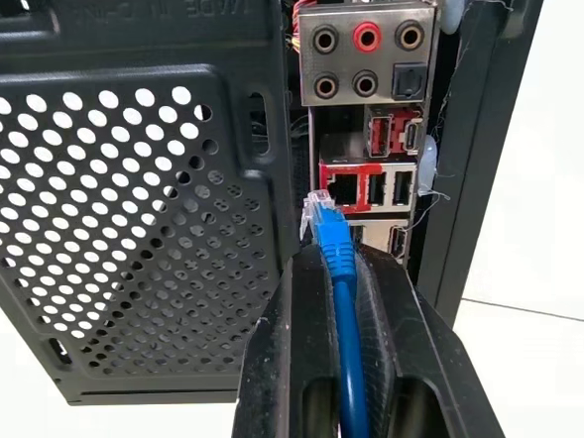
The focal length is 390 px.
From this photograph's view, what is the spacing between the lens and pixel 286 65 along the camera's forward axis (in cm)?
11.0

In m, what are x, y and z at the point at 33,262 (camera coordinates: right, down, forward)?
(-0.097, 0.016, 0.146)

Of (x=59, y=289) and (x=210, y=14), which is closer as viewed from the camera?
(x=210, y=14)

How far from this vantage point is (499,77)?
11.2 centimetres

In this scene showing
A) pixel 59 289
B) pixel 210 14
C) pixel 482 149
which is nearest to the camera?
pixel 210 14

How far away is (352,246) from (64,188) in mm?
97

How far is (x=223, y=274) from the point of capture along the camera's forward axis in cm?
15.2

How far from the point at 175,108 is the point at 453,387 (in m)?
0.099

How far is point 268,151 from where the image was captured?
0.123 meters

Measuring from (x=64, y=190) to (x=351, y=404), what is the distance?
113 mm

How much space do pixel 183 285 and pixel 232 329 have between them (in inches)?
1.24

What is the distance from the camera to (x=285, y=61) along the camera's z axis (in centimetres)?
10.9

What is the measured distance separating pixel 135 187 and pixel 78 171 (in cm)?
1.8

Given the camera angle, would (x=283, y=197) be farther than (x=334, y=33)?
Yes

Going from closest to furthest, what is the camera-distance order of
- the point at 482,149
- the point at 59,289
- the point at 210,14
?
1. the point at 210,14
2. the point at 482,149
3. the point at 59,289

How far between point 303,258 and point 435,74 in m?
0.072

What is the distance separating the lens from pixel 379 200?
0.448 ft

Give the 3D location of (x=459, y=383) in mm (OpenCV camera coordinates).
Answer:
(25, 25, 57)

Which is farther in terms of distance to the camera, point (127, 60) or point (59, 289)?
point (59, 289)

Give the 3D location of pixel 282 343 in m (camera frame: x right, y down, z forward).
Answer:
(-0.002, 0.020, 0.063)

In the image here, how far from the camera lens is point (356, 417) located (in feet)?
0.214

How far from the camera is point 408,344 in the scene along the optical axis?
0.200ft

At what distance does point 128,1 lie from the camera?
0.098 m
